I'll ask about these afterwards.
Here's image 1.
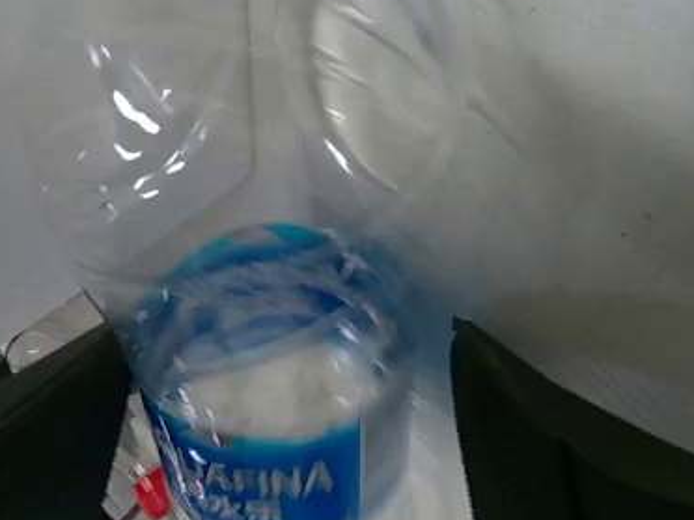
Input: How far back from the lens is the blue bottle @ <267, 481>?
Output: ~5.3 inches
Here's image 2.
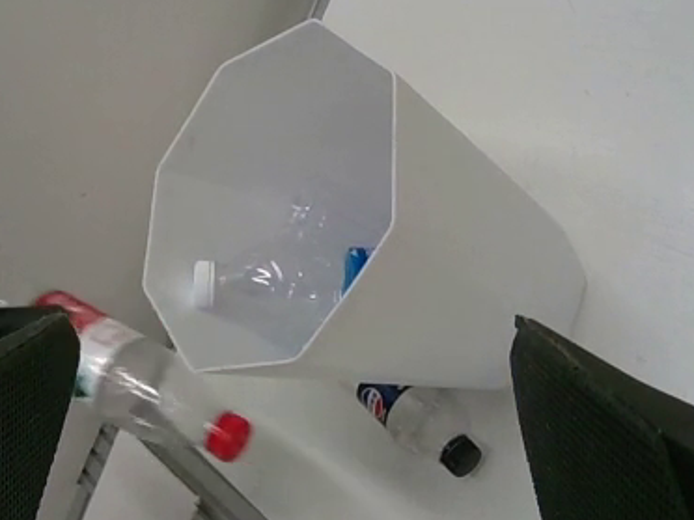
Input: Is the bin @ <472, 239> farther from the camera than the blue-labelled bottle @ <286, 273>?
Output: No
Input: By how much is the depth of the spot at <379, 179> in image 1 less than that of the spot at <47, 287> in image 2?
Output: 27.5 inches
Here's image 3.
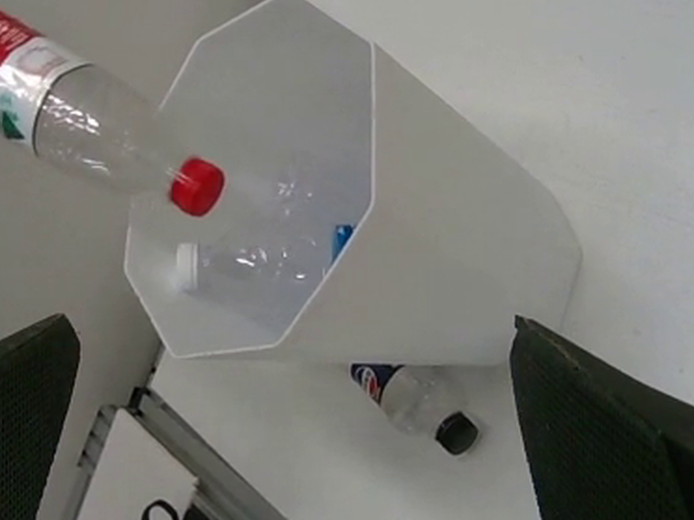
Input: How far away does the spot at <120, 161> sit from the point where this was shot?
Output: ~15.8 inches
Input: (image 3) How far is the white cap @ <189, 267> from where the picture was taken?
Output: ~18.8 inches
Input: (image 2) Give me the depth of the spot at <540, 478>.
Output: ~5.2 inches
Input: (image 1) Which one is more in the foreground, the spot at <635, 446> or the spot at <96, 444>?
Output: The spot at <635, 446>
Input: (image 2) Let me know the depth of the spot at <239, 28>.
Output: ~36.5 inches
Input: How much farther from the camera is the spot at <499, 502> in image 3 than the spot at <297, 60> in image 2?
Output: 4.2 inches
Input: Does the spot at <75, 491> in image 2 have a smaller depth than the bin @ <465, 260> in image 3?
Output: No
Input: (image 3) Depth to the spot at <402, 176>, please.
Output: ~14.4 inches
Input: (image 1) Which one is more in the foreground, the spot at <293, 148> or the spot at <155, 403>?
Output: The spot at <155, 403>
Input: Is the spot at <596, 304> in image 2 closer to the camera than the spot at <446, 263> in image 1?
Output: No
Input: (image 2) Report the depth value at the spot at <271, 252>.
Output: ~21.6 inches
